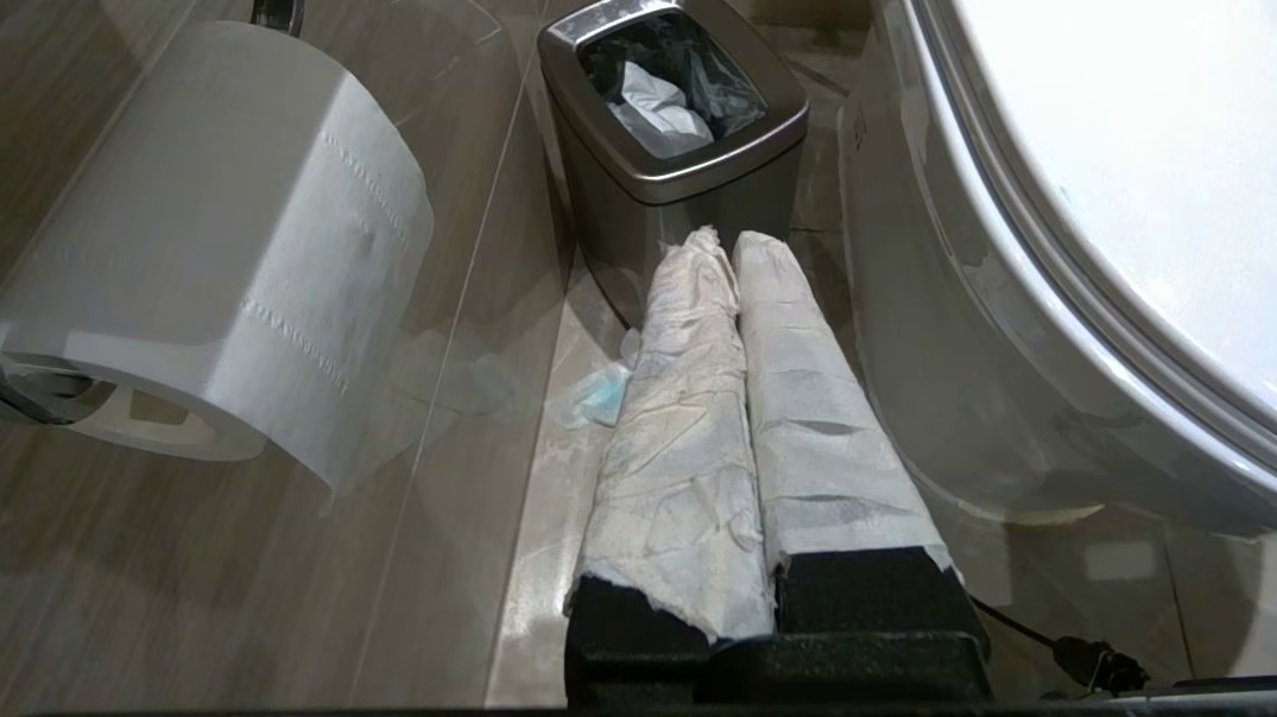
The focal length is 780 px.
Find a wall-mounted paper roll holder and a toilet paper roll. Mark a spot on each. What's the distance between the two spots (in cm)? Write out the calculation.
Wall-mounted paper roll holder: pixel (17, 388), depth ≈ 14.0 cm
Toilet paper roll: pixel (212, 281), depth ≈ 16.4 cm
Offset across the image ≈ 3.1 cm
Depth offset = 16.4 - 14.0 = 2.4 cm
Total distance = √(offset across the image² + depth offset²) = √(3.1² + 2.4²) = 3.9 cm
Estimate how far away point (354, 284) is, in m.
0.202
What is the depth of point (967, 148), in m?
0.414
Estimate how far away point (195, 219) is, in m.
0.168
